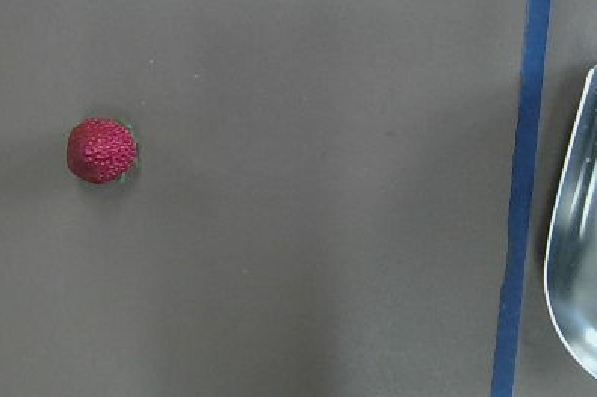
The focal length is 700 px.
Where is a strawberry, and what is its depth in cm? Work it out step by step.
Position in the image: (102, 145)
Edges: (67, 150), (136, 150)
Size in the image = 136 - 67 = 69 px
Physical size ≈ 3.1 cm
Depth = focal length · physical size / size in the image = 700 · 3.1 / 69 = 31.4 cm
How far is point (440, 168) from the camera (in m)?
0.328
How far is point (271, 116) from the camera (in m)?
0.335
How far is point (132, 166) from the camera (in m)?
0.343
